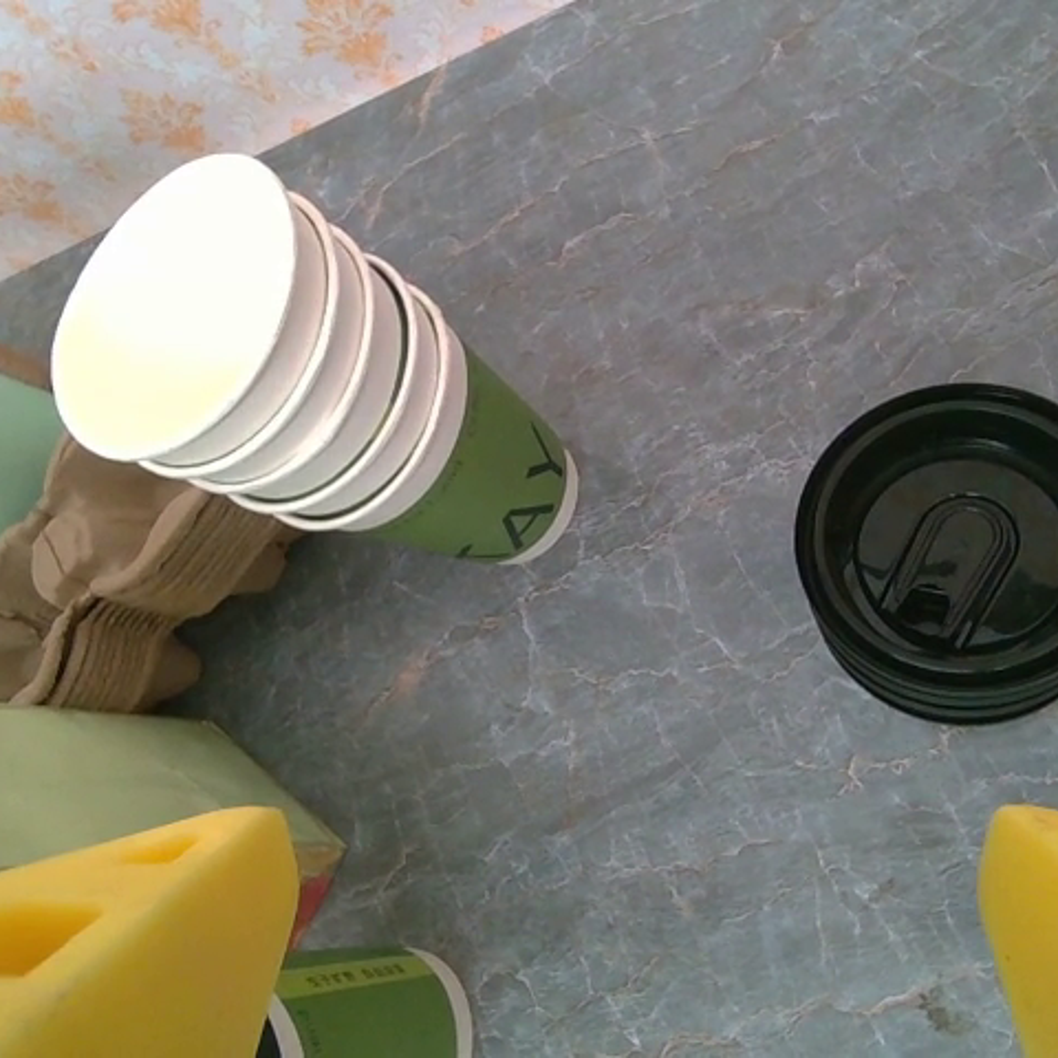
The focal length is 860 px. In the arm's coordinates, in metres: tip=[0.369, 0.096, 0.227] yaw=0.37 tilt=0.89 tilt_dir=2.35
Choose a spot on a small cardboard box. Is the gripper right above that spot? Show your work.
Small cardboard box: pixel (23, 783)
Where the gripper would land: (931, 829)
Gap right in the image ≈ -0.275 m
Gap up in the image ≈ 0.015 m
Image right, in the arm's axes = (cos(yaw), sin(yaw)) = (cos(0.37), sin(0.37)) = (0.932, 0.362)
Image up, in the arm's axes = (-sin(yaw), cos(yaw)) = (-0.362, 0.932)
Move = gap right * image right + gap up * image up = -0.275 * (0.932, 0.362) + 0.015 * (-0.362, 0.932) = (-0.262, -0.086) m
Target = tip + move = (0.369, 0.096) + (-0.262, -0.086) = (0.107, 0.010) m
Distance to move = sqrt((-0.262)^2 + (-0.086)^2) = 0.276 m
Lined up (within 0.02 m)? 0.276 >= 0.02, so no
